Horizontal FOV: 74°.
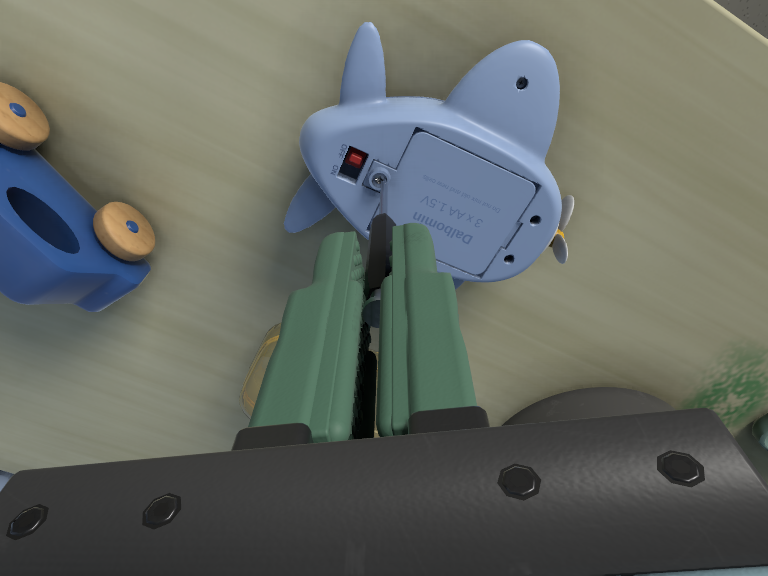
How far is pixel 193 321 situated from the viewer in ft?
1.09

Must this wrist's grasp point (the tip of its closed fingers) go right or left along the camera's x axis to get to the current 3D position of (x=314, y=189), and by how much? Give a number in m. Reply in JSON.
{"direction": "left", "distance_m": 0.031}

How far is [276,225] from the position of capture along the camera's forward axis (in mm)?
294

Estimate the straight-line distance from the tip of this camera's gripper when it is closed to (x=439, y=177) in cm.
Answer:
8.2

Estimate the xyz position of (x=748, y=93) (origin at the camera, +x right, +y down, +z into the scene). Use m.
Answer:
(0.179, -0.095, 0.252)

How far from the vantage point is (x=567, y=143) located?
26.6 cm

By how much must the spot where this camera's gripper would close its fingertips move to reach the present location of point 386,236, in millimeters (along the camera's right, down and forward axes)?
(2, -11, 9)

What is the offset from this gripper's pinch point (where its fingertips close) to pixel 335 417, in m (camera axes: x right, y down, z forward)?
(-0.007, 0.027, -0.067)

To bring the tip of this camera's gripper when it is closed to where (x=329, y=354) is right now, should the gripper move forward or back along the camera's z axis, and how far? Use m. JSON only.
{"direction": "back", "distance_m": 0.053}

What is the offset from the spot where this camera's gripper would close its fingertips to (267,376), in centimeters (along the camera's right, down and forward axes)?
(-2.1, 2.2, -5.7)

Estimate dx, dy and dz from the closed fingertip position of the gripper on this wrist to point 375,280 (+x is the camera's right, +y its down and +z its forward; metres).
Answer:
(-0.001, 0.003, -0.012)

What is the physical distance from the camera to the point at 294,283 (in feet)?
1.03

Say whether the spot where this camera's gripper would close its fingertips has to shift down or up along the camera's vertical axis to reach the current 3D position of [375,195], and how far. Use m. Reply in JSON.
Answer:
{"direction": "up", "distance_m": 0.035}

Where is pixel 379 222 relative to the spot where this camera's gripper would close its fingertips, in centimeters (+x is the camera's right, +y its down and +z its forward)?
(-0.1, -1.6, 1.9)

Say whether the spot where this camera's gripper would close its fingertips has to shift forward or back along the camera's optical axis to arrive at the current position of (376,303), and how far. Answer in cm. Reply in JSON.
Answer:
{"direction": "back", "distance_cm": 2.0}

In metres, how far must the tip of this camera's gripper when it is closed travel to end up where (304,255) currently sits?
0.16

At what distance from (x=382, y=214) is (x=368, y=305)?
0.181 feet

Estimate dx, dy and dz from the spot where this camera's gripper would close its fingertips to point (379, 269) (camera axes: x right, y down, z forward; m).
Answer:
(0.000, 0.000, -0.008)
